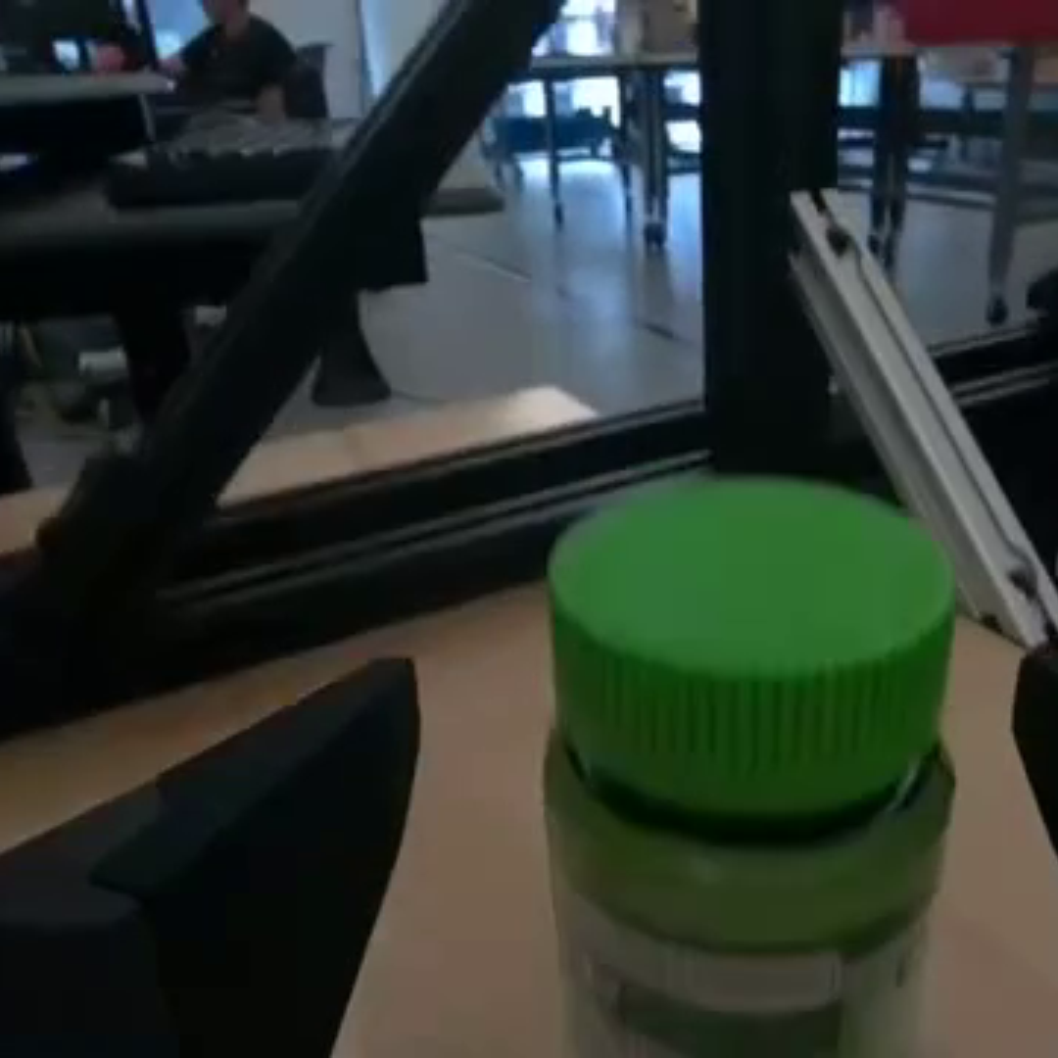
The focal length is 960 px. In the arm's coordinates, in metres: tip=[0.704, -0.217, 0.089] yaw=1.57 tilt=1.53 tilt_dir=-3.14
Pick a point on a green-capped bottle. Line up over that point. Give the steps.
Green-capped bottle: at (750, 662)
Going straight down, the gripper lands at: (722, 703)
Error right in the image: about 0.002 m
Error up in the image: about -0.022 m (measured parallel to the ground, though from here the point appears above the landing spot)
Image right, in the arm's axes = (cos(yaw), sin(yaw)) = (cos(1.57), sin(1.57)) = (0.001, 1.000)
Image up, in the arm's axes = (-sin(yaw), cos(yaw)) = (-1.000, 0.001)
Move = error right * image right + error up * image up = 0.002 * (0.001, 1.000) + (-0.022) * (-1.000, 0.001) = (0.022, 0.002) m
Target = tip + move = (0.704, -0.217) + (0.022, 0.002) = (0.726, -0.215) m
Length of the move = sqrt(0.022^2 + 0.002^2) = 0.022 m
Lined up before the move (within 0.02 m)? 0.022 >= 0.02, so no
